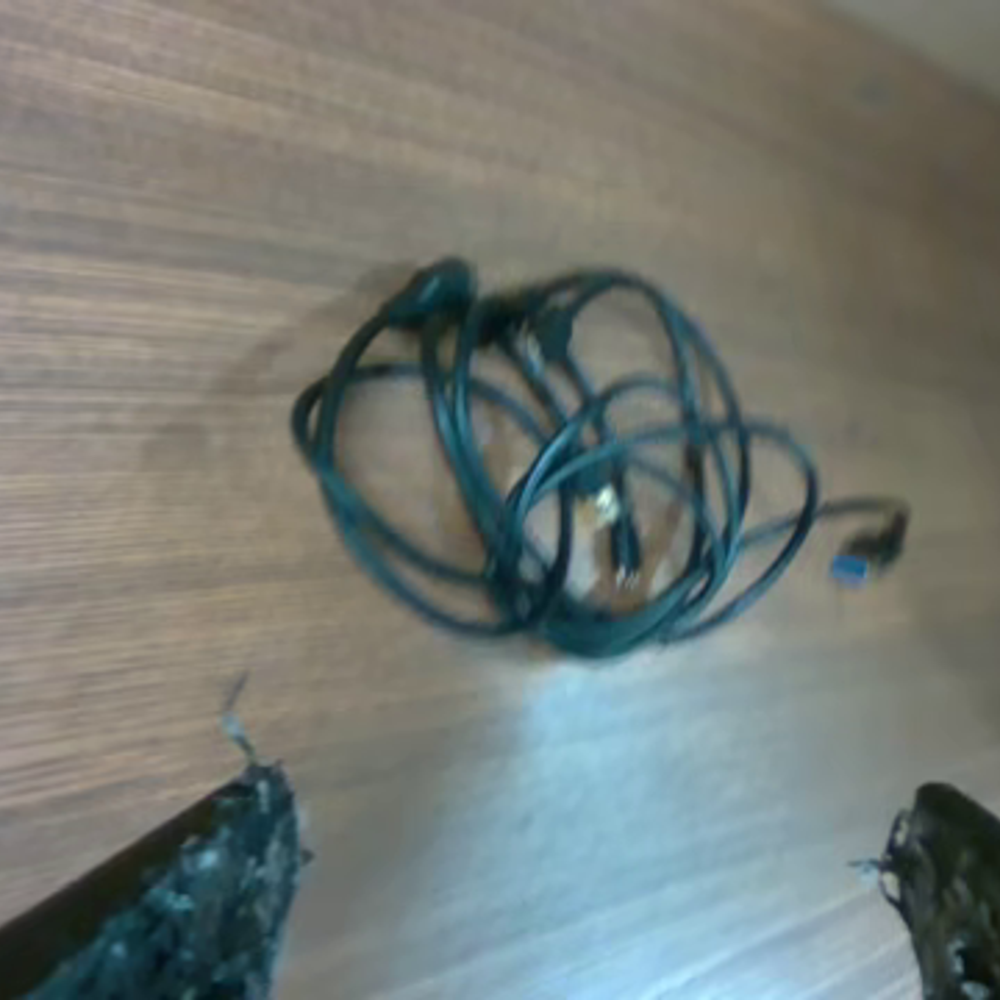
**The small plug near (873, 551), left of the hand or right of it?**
Right

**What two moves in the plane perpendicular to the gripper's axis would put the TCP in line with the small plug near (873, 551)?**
Right: 14.2 centimetres and down: 16.8 centimetres

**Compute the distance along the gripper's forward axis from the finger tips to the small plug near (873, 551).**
~35.9 centimetres

